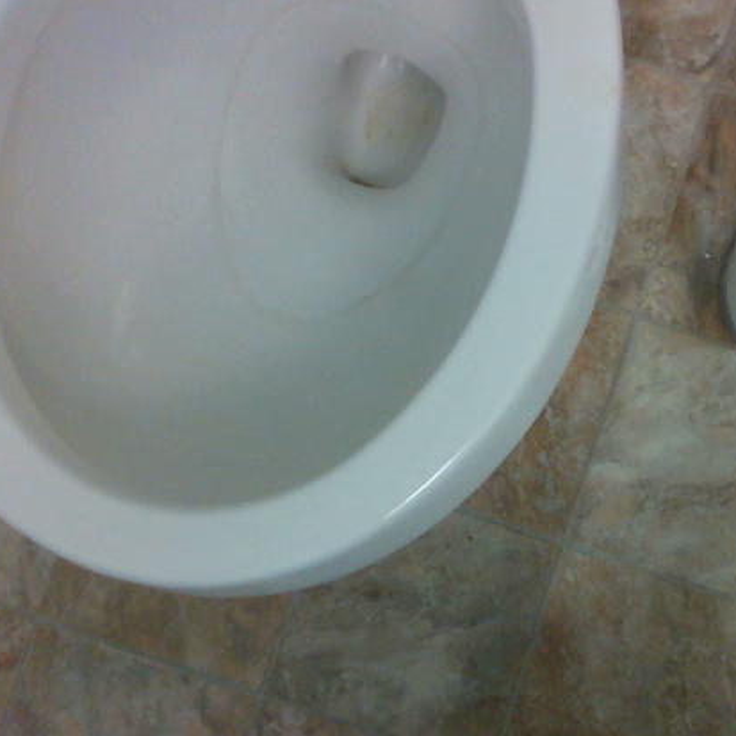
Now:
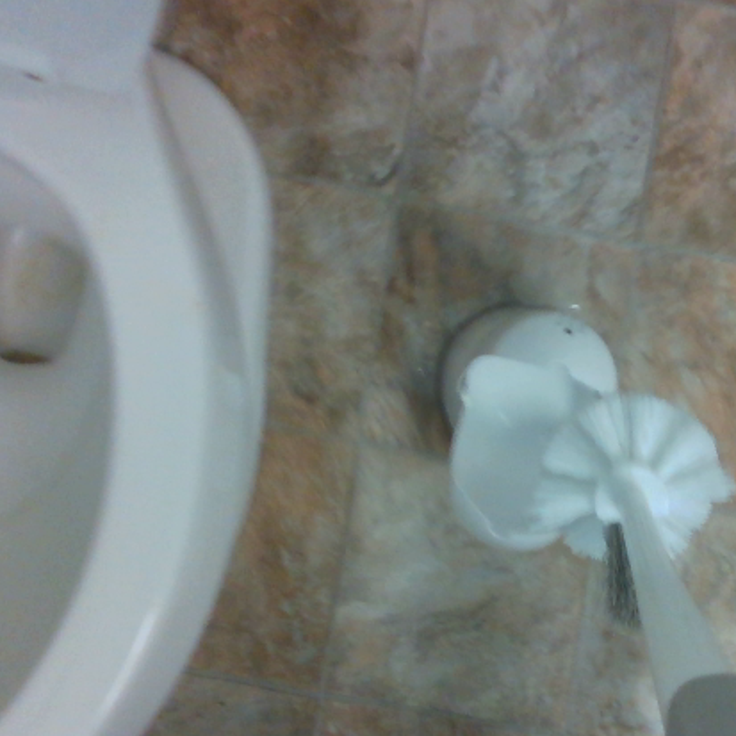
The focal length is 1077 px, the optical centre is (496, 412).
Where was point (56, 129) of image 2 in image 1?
out of view
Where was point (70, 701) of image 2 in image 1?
[444, 428]
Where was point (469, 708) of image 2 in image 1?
[704, 582]
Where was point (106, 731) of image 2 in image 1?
[470, 460]
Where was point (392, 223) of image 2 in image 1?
[704, 108]
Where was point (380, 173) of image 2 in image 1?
[700, 61]
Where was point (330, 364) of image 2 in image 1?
[622, 236]
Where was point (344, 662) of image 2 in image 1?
[593, 517]
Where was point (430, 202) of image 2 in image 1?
out of view
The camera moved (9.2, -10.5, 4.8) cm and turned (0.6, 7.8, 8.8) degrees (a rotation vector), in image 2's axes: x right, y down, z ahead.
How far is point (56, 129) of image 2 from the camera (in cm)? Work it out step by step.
Same point in image 1: out of view, so can't triangulate
Estimated depth ≈ 49.2 cm
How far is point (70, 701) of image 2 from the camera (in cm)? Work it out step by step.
Same point in image 1: (444, 428)
Lens distortion: small
With the camera's turn undone = (444, 428) rotated by (-0.6, -7.8, -8.8) degrees = (300, 459)
Disparity in y = 459 - 701 = -242 px
Pixels from centre = 459 - 412 = 47 px
Depth = (focal length × move down - pixels from centre × move ahead) / disparity = (1077 × (-10.5) - 47 × 4.8) / (-242) = (-11308.5 - 225.6) / (-242) = -11534.1 / (-242) = 47.7 cm
